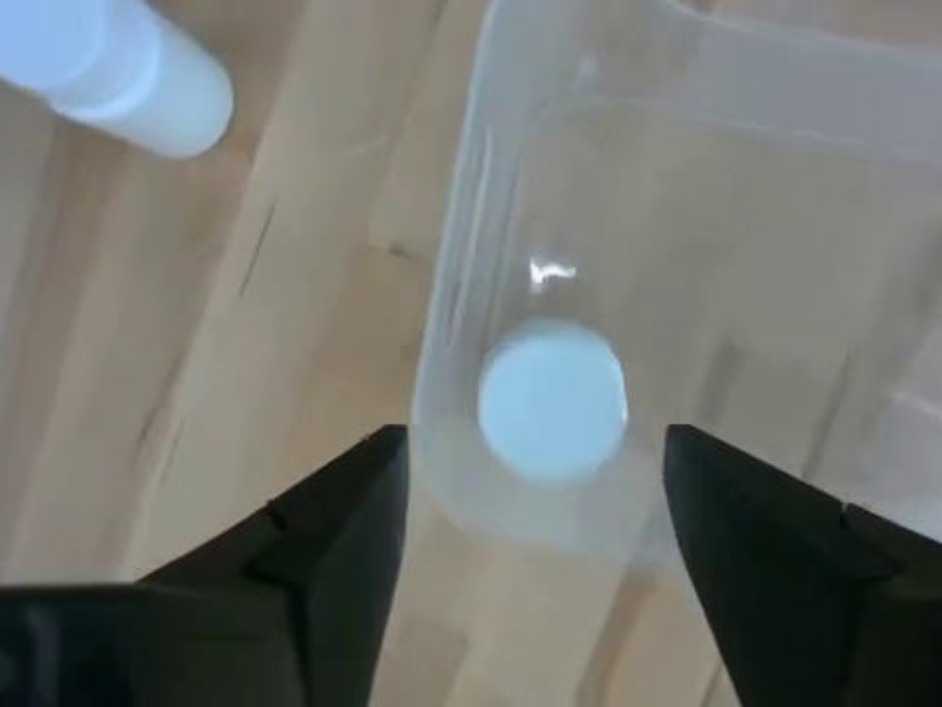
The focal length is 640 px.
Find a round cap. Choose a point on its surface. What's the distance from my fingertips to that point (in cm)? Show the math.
Where the fingertips would meet: at (551, 462), depth ≈ 10.9 cm
Round cap: at (554, 411), depth ≈ 15.3 cm
Ahead = object depth - fingertip depth = 15.3 - 10.9 = 4.4 cm
Right of the fingertips ≈ 0.5 cm
Down from the fingertips ≈ -0.5 cm
Straight-line distance = √(ahead² + right² + down²) = √(4.4² + 0.5² + (-0.5)²) = 4.5 cm
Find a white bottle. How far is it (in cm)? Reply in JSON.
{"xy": [95, 55], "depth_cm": 16.1}
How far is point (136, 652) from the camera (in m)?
0.034
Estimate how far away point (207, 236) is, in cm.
23.1
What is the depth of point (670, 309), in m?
0.225
